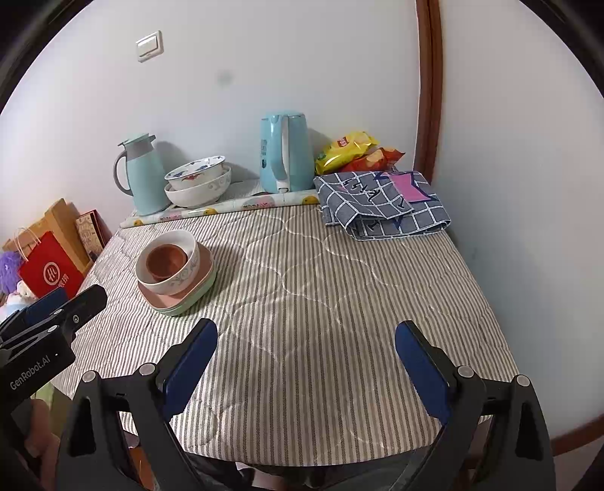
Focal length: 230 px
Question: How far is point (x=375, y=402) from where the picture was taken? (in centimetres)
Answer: 22.8 centimetres

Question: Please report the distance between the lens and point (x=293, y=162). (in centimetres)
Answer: 51.5 centimetres

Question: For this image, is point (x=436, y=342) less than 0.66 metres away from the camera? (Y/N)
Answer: Y

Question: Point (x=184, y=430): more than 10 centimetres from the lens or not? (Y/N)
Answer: Y

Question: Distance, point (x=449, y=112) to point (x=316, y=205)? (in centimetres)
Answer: 47.3 centimetres

